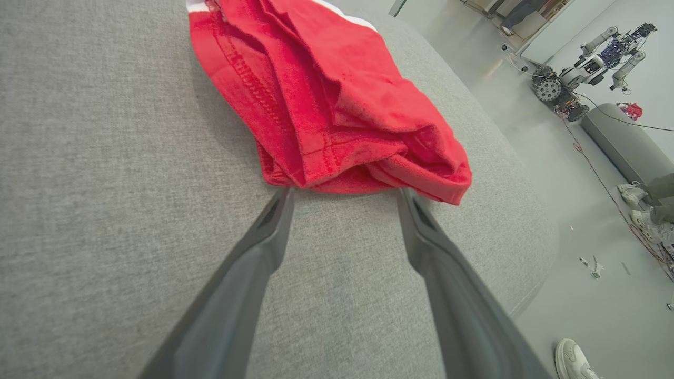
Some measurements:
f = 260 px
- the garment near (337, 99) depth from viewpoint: 10.5cm
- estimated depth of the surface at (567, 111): 228.1cm
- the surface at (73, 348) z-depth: 7.8cm
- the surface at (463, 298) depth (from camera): 6.1cm
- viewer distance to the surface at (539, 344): 67.2cm
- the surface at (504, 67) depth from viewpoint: 238.3cm
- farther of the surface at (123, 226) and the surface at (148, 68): the surface at (148, 68)
